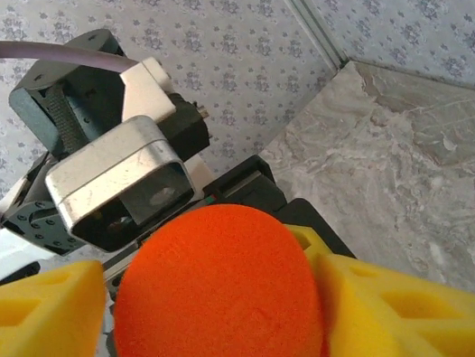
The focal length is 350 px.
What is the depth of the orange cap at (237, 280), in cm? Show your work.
True span: about 4.7 cm
Edges: (122, 280), (314, 280)
Span in the image = 314 - 122 = 192 px
Depth = focal length * true span / span in the image = 350 * 4.7 / 192 = 8.6 cm
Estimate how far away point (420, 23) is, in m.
0.569
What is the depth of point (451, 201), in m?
0.494
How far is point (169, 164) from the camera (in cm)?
11.2
